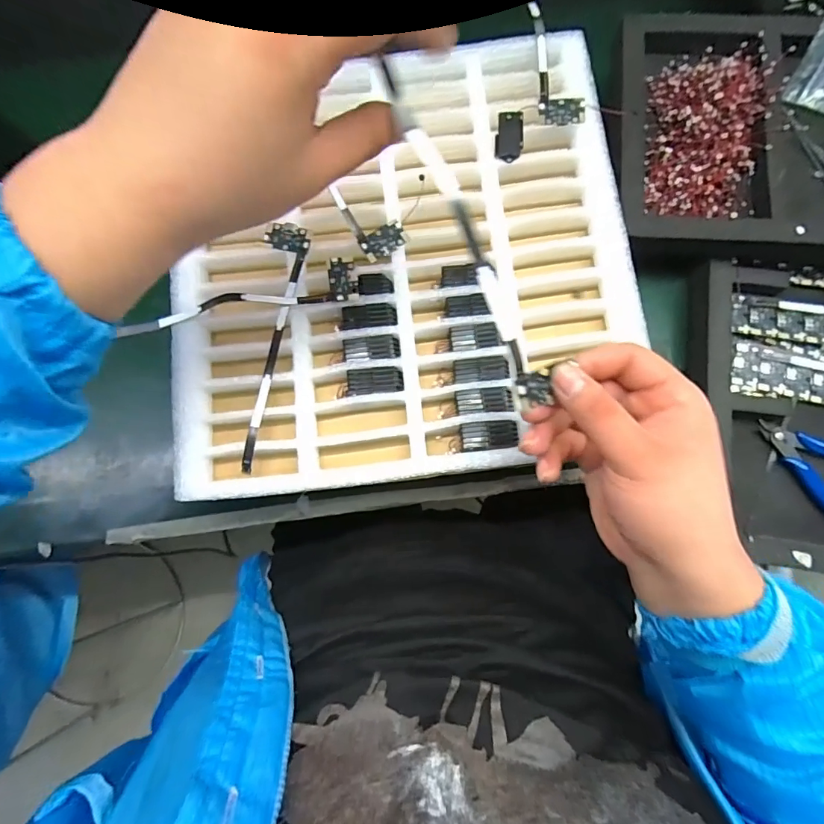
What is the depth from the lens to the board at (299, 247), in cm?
32.6
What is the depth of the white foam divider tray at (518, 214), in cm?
35.5
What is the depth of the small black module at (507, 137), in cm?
34.6
